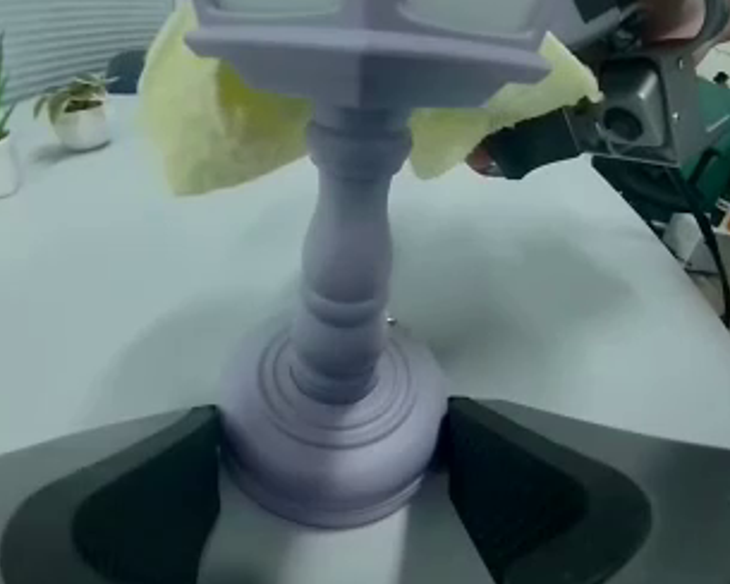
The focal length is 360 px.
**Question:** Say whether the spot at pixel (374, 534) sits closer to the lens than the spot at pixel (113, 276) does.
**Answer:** yep

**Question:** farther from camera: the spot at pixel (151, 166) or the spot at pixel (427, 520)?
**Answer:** the spot at pixel (151, 166)

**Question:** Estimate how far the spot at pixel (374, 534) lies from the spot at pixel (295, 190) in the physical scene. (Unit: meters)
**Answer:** about 0.223 meters

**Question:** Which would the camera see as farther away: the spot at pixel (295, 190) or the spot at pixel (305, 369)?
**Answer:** the spot at pixel (295, 190)

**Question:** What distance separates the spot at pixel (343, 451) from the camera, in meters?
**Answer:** about 0.090 meters

